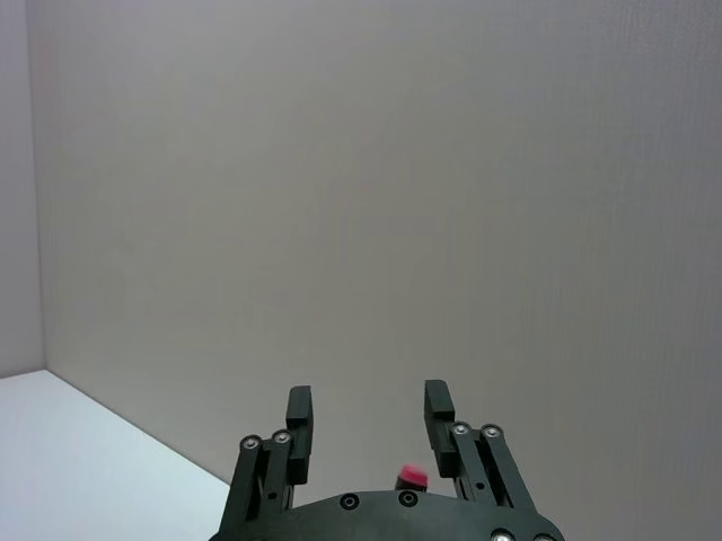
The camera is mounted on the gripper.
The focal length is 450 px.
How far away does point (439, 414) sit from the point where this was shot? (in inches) 5.8 inches
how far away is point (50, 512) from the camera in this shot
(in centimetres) 40.1 centimetres
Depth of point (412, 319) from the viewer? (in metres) 0.306 metres
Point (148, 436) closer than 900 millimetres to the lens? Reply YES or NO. YES
